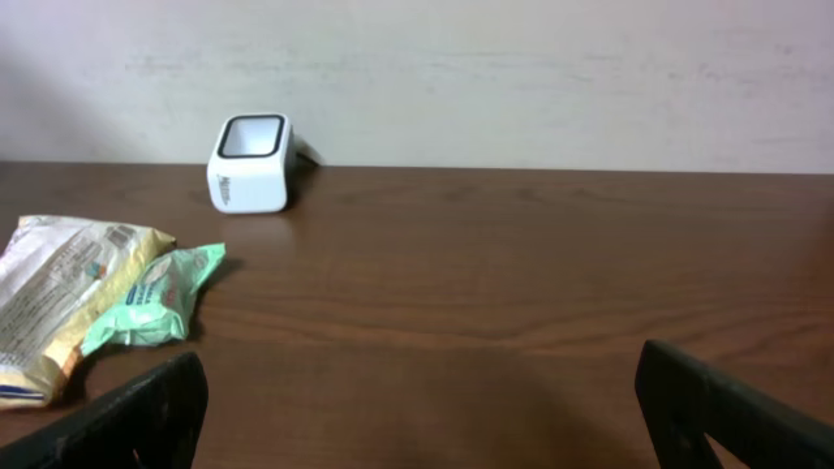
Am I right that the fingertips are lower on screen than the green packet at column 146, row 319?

yes

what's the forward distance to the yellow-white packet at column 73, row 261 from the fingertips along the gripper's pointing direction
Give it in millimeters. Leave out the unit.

216

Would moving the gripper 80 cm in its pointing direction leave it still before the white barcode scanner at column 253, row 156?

no

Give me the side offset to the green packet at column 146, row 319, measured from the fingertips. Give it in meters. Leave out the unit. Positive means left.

0.194

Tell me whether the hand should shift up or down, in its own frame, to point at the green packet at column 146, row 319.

down

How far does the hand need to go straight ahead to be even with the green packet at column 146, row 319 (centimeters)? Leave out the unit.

17.7

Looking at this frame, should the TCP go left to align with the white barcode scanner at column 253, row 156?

yes

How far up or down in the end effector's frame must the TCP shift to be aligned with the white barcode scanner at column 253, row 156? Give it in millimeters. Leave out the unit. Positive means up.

-50

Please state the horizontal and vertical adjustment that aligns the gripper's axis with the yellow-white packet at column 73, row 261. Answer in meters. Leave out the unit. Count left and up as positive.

(0.268, -0.086)

